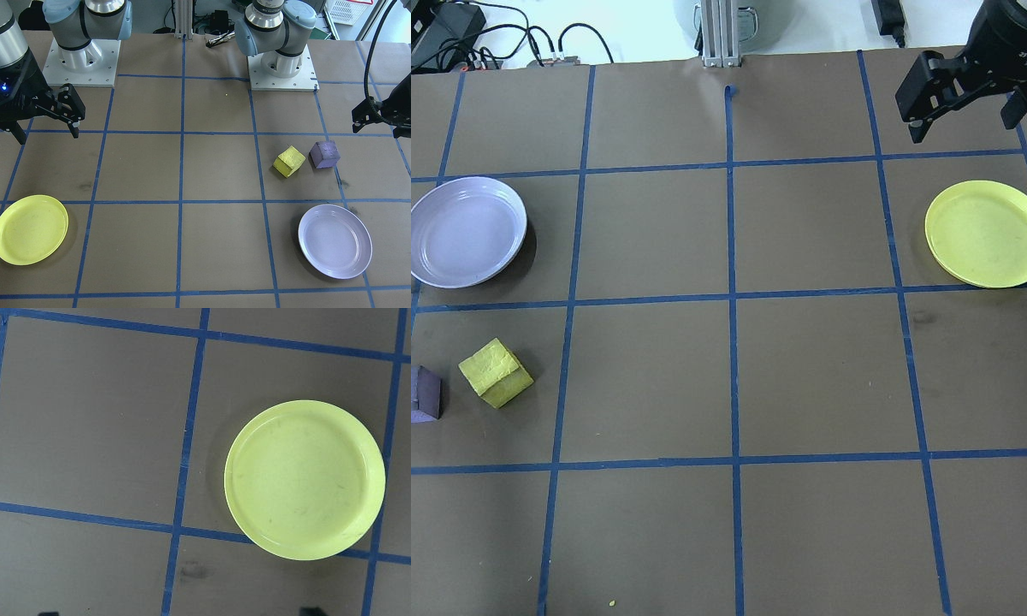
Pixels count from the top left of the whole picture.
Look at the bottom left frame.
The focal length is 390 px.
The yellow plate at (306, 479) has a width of 18.6 cm.
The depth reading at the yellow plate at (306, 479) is 46.5 cm.
